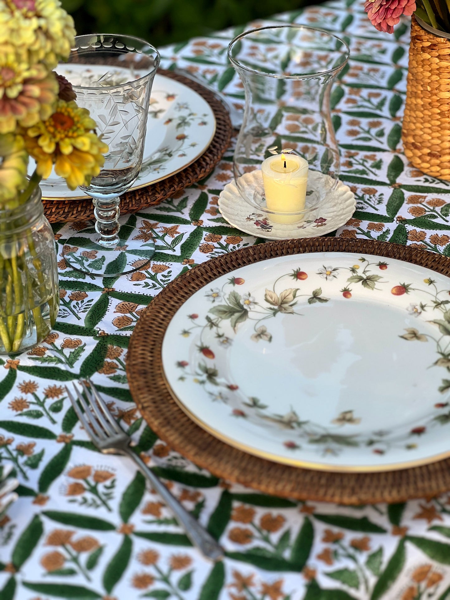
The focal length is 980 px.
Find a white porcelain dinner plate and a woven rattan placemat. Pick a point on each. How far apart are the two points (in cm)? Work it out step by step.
White porcelain dinner plate: at (163, 132), depth ≈ 109.8 cm
Woven rattan placemat: at (163, 186), depth ≈ 101.2 cm
Difference in the image plane ≈ 7.0 cm
Depth difference = 109.8 − 101.2 = 8.6 cm
Straight-line distance = √(difference in the image plane² + depth difference²) = √(7.0² + 8.6²) = 11.1 cm
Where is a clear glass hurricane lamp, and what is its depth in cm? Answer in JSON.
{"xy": [287, 120], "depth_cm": 99.4}
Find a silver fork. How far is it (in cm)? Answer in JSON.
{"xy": [121, 445], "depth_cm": 77.5}
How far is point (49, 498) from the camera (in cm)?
75.5
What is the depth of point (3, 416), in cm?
81.4
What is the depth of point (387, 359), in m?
0.82
